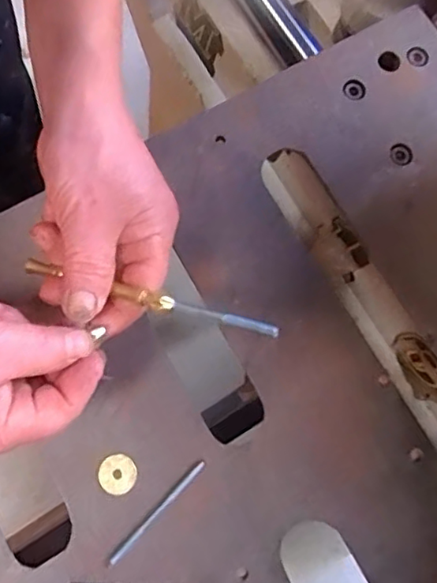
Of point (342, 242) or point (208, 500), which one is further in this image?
point (342, 242)

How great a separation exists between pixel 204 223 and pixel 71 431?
174mm

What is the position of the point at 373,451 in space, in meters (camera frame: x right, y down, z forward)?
(0.103, 0.105, 0.424)

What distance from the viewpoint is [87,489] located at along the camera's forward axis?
15.55 inches

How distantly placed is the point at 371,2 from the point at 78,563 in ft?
2.115

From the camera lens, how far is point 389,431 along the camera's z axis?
1.399ft

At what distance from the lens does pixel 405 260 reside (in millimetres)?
445

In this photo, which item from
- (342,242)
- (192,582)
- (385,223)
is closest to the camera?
(192,582)

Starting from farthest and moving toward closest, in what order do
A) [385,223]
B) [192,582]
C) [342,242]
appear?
[342,242]
[385,223]
[192,582]

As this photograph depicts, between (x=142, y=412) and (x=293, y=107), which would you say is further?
(x=293, y=107)

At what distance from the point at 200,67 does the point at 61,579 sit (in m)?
0.578

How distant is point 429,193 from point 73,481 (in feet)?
1.101

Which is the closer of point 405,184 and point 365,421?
point 365,421

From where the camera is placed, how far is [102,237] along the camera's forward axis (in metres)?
0.297

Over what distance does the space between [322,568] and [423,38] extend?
408 mm

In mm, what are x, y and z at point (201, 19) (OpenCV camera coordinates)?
(-20, -321, 657)

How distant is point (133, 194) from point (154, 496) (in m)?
0.207

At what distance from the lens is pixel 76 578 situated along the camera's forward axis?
0.382m

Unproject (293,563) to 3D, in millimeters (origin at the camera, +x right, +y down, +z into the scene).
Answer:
(46, 172, 406)

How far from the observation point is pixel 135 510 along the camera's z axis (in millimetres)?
395

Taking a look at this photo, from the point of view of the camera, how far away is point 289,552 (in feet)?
1.334

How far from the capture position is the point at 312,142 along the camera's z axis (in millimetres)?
457

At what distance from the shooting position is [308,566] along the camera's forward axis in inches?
16.02
